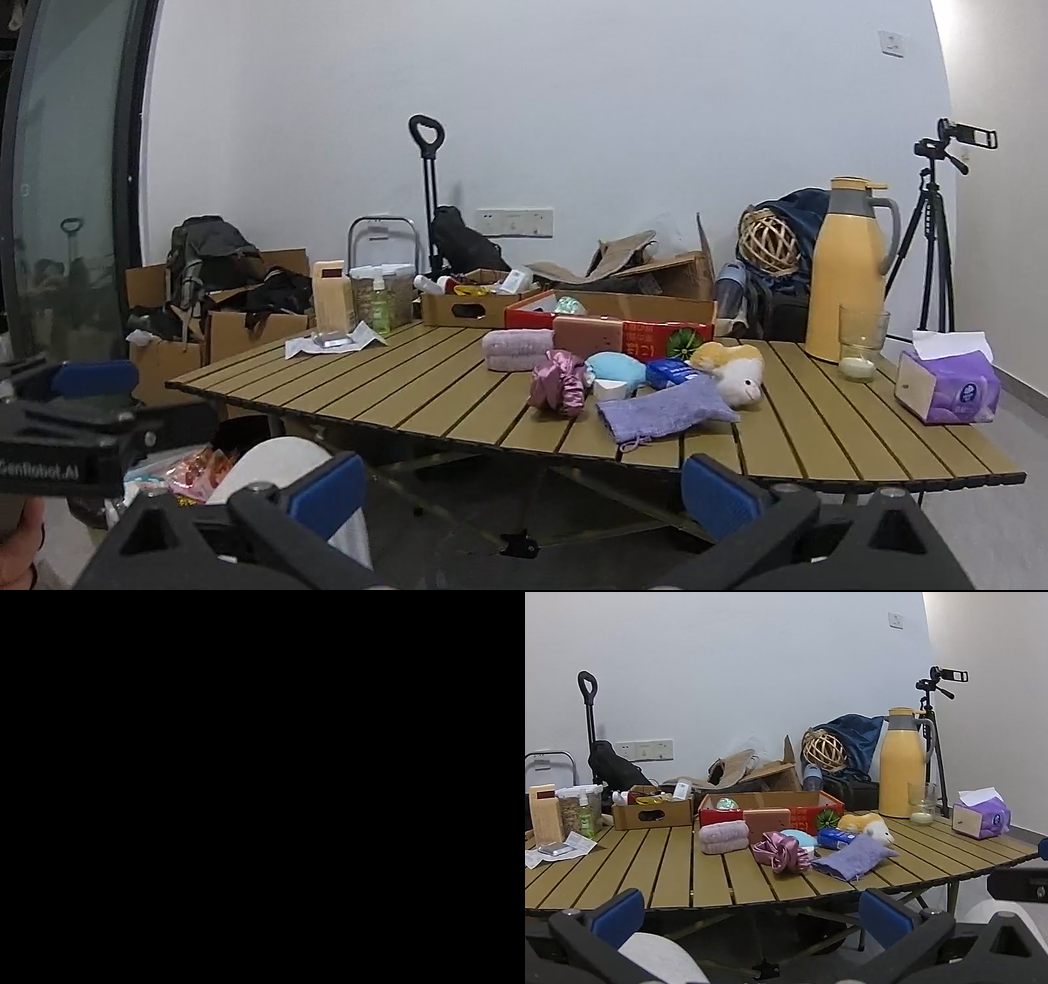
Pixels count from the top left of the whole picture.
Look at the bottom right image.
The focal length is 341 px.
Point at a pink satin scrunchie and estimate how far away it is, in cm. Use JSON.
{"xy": [782, 852], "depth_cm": 52.1}
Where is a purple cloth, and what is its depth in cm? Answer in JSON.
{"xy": [852, 859], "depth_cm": 52.1}
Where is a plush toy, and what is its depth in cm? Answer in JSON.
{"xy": [870, 826], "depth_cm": 64.1}
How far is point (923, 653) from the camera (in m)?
1.535
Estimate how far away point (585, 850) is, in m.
0.669
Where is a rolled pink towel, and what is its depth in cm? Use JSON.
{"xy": [723, 836], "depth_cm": 63.8}
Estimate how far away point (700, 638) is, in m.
1.354
